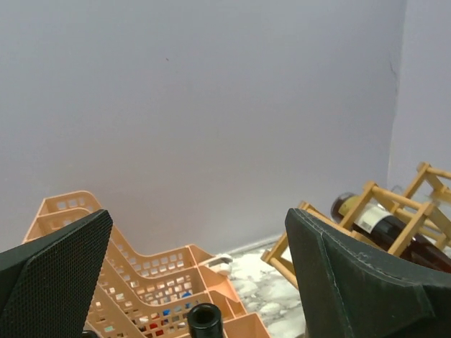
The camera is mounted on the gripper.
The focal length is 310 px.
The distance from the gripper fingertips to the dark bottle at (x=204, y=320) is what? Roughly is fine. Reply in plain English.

Close to 156 millimeters.

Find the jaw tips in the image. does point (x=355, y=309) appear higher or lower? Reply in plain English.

In the image, point (x=355, y=309) appears lower than the jaw tips.

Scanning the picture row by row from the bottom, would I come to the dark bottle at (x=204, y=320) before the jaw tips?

Yes.

